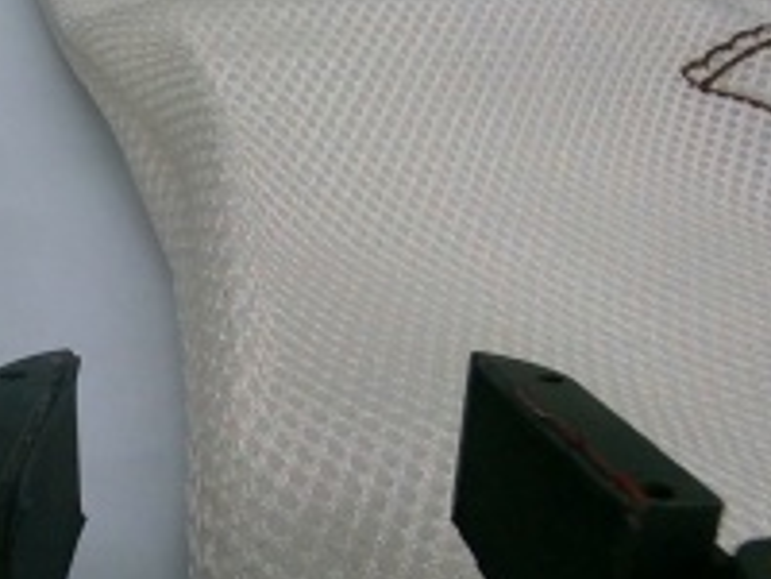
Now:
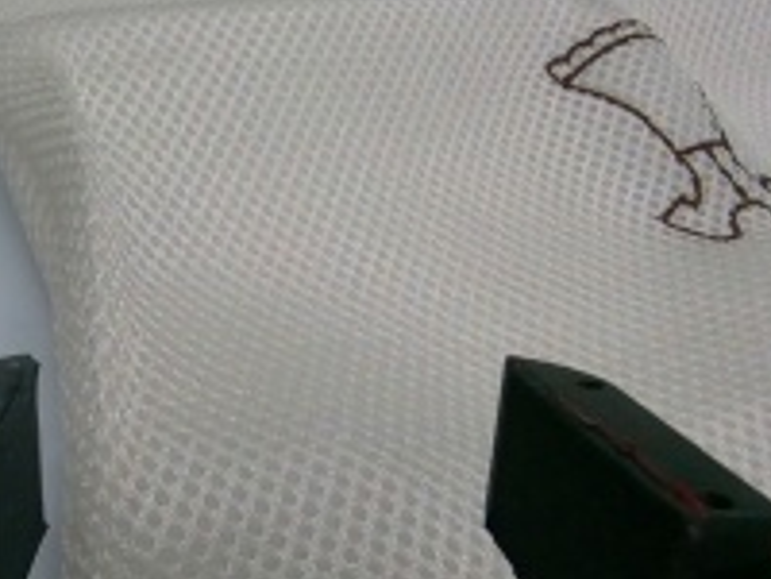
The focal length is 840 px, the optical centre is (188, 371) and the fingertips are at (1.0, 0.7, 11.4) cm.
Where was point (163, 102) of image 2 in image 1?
[291, 82]
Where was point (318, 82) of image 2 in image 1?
[446, 72]
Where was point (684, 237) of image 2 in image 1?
out of view
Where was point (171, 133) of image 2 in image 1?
[299, 111]
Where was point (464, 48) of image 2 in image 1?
[595, 47]
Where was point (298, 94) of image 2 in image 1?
[427, 82]
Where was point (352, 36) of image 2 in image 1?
[481, 29]
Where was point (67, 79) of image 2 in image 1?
[194, 53]
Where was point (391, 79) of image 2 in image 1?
[521, 73]
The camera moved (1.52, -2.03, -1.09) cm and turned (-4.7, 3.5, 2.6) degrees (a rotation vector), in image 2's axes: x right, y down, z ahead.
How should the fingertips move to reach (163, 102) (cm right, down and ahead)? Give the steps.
Match in image 1: (291, 82)
Lens distortion: small
With the camera's turn undone = (291, 82) rotated by (4.7, -3.5, -2.6) degrees = (227, 1)
Parallax in y = 1 - 102 = -101 px
Pixels from centre = 1 - 371 = -370 px
Depth = (focal length * move down - pixels from centre * move ahead) / parallax = (840 * (-2.03) - (-370) * (-1.09)) / (-101) = (-1705.2 - 403.3) / (-101) = -2108.5 / (-101) = 20.9 cm
Right of the camera = (x - centre x) * depth / focal length = (163 - 188) * 20.9 / 840 = -0.6 cm
Down from the camera = (y - centre y) * depth / focal length = (102 - 371) * 20.9 / 840 = -6.7 cm
From the fingertips = (right, down, depth) - fingertips = (-0.6, -6.7, 20.9) - (1.0, 0.7, 11.4) = (-1.6, -7.4, 9.5) cm
If I closed now, would that point be between the fingertips? no
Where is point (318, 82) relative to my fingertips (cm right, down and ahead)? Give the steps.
Match in image 1: (446, 72)
Lens distortion: small
With the camera's turn undone = (446, 72) rotated by (4.7, -3.5, -2.6) degrees = (383, -13)
Parallax in y = -13 - 82 = -95 px
Pixels from centre = -13 - 371 = -384 px
Depth = (focal length * move down - pixels from centre * move ahead) / parallax = (840 * (-2.03) - (-384) * (-1.09)) / (-95) = (-1705.2 - 418.56) / (-95) = -2123.76 / (-95) = 22.4 cm
Right of the camera = (x - centre x) * depth / focal length = (318 - 188) * 22.4 / 840 = 3.5 cm
Down from the camera = (y - centre y) * depth / focal length = (82 - 371) * 22.4 / 840 = -7.7 cm
From the fingertips = (right, down, depth) - fingertips = (3.5, -7.7, 22.4) - (1.0, 0.7, 11.4) = (2.5, -8.4, 11.0) cm
If I closed now, would that point be between the fingertips? no
